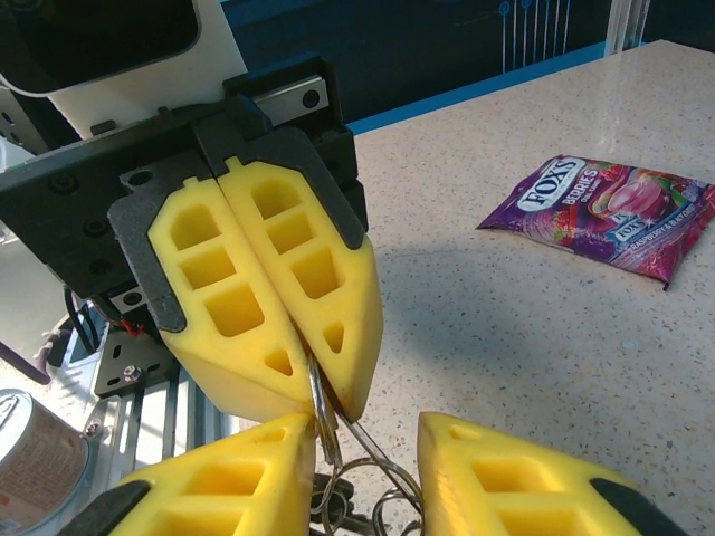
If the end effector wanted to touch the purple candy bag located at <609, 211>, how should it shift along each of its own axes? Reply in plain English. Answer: In the tool frame, the offset from the fingertips to the purple candy bag located at <609, 211> is 0.207 meters to the right, 0.043 meters down and 0.282 meters forward.
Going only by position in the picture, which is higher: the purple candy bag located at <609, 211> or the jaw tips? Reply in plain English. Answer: In the picture, the purple candy bag located at <609, 211> appears higher than the jaw tips.
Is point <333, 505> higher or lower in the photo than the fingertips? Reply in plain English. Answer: In the photo, point <333, 505> appears lower than the fingertips.
